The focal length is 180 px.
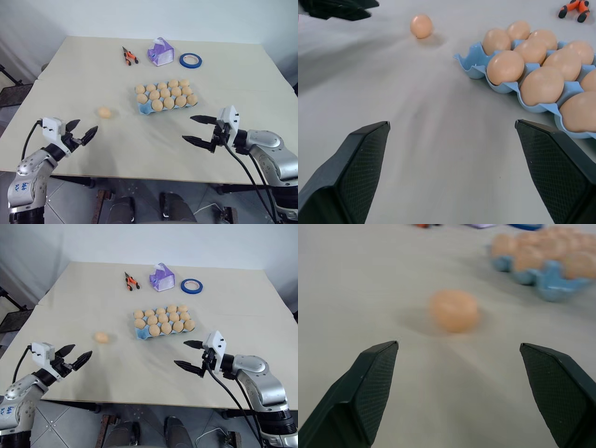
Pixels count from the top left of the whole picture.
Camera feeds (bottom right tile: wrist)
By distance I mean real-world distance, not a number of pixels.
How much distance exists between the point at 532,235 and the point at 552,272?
8.2cm

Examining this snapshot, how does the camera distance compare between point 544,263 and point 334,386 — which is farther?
point 544,263

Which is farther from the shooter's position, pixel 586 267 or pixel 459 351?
pixel 586 267

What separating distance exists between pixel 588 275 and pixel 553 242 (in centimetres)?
6.8

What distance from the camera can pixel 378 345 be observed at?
0.285ft

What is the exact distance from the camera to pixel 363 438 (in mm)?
63

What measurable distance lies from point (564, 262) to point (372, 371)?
29.0 cm

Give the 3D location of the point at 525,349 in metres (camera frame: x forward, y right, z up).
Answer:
(0.099, 0.043, -0.007)

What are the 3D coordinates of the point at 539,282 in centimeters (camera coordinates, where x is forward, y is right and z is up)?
(22.9, 11.7, 6.9)

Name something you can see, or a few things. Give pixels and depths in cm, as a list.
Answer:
- loose egg (453, 311): 15.4 cm

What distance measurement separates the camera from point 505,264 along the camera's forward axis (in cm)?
26.7

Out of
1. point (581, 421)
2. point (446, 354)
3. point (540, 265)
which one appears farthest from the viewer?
point (540, 265)

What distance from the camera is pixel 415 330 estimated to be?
0.554ft

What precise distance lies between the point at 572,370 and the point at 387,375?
76 millimetres

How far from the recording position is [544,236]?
28.7 centimetres

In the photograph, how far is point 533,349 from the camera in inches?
3.58

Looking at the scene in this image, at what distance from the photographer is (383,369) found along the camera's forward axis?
0.259 feet

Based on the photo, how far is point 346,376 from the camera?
0.208 feet
